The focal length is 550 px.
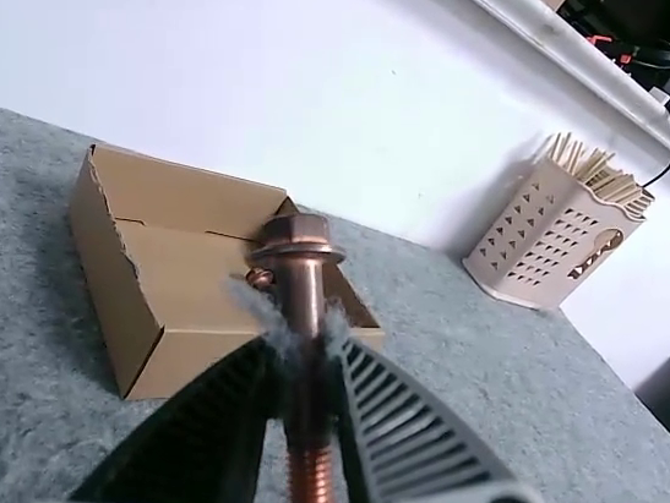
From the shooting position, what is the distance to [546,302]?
0.691 metres

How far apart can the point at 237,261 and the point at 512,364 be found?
291 millimetres

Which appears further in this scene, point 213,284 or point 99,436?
point 213,284

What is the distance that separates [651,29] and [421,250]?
842mm

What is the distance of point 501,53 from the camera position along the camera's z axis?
21.14 inches

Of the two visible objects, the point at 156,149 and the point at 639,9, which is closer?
the point at 156,149

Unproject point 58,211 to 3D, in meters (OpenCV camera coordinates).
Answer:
(-0.175, -0.025, 0.346)

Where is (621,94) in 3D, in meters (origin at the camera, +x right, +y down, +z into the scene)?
(0.299, -0.163, 0.590)

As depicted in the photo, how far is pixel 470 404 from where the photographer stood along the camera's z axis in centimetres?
43.1

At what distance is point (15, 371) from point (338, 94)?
355 mm

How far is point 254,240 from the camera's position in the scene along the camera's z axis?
1.451 feet

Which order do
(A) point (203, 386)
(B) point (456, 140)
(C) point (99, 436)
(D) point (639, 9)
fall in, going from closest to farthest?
(A) point (203, 386), (C) point (99, 436), (B) point (456, 140), (D) point (639, 9)

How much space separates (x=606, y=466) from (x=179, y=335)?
40.3 centimetres

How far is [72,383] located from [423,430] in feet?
0.690

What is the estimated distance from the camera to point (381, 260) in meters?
0.561

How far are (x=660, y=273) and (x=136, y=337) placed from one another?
2.908ft

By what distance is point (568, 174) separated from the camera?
23.49 inches

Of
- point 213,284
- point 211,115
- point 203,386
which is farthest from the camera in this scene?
point 211,115

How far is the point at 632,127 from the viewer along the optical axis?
66.2 cm

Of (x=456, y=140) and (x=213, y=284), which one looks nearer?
(x=213, y=284)

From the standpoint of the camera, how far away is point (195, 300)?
348 millimetres

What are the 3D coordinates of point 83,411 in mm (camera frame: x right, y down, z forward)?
(-112, 72, 244)

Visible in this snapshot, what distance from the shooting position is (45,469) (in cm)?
21.5
